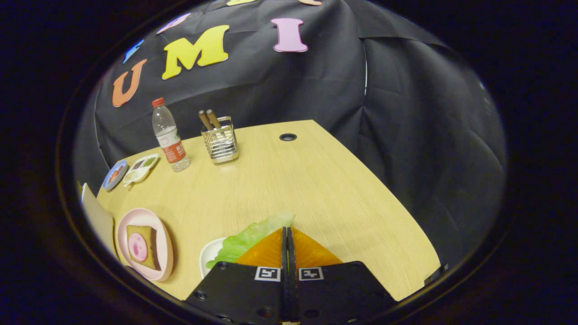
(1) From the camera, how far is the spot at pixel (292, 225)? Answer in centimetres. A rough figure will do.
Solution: 21 centimetres from the camera.
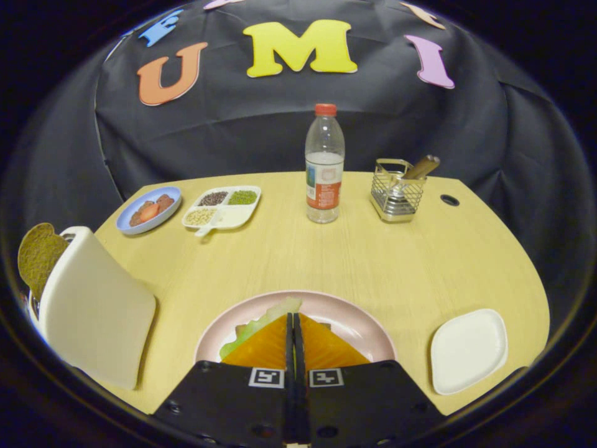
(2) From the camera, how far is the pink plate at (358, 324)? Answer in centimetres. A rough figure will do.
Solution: 18 centimetres from the camera.
